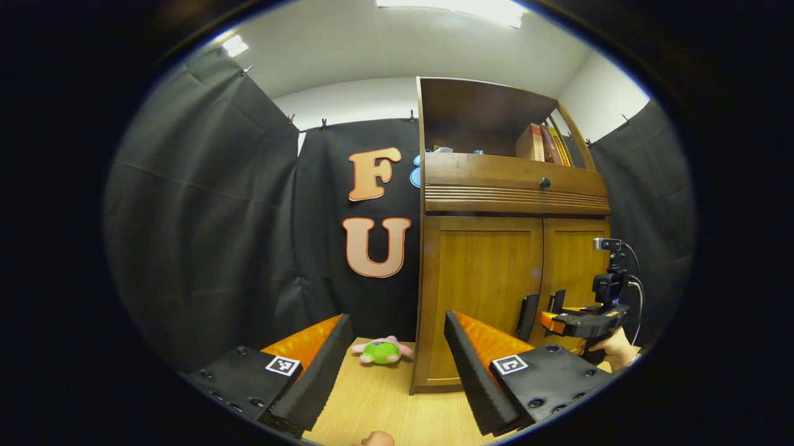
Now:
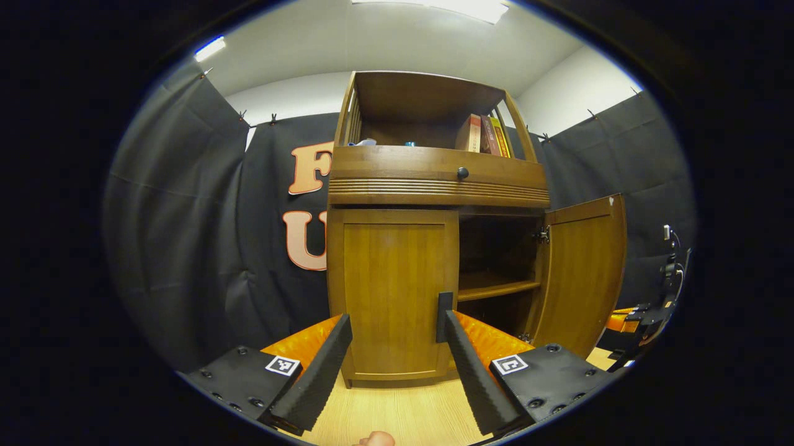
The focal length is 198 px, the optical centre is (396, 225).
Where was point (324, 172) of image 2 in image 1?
[385, 179]
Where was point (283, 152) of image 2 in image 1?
[339, 158]
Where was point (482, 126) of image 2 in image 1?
[543, 135]
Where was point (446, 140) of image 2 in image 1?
[507, 148]
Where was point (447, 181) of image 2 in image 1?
[532, 190]
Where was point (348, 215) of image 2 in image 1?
[445, 222]
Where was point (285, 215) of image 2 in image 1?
[345, 222]
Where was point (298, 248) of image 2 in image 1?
[358, 254]
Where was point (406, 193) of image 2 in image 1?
[499, 201]
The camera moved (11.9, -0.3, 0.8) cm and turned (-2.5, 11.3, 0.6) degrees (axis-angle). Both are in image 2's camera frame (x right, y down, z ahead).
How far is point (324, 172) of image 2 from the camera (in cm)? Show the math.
Match in image 1: (385, 179)
Lens distortion: too large to triangulate
Depth: about 91.6 cm
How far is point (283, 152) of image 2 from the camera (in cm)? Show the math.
Match in image 1: (339, 158)
Lens distortion: too large to triangulate
Depth: about 91.9 cm
